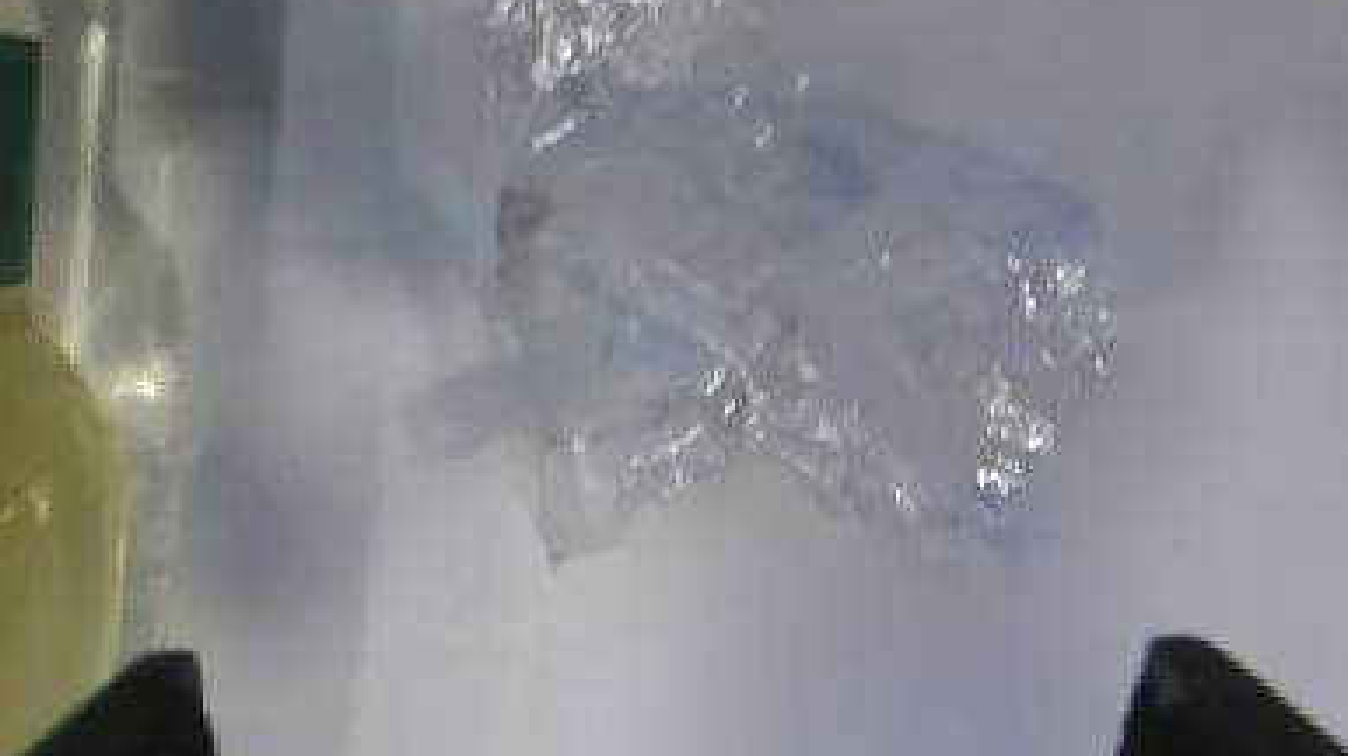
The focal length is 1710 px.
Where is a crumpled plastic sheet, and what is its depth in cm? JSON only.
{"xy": [775, 295], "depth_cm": 21.3}
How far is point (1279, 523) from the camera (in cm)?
22.7
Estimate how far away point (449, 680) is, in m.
0.23
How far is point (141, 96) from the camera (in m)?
0.22
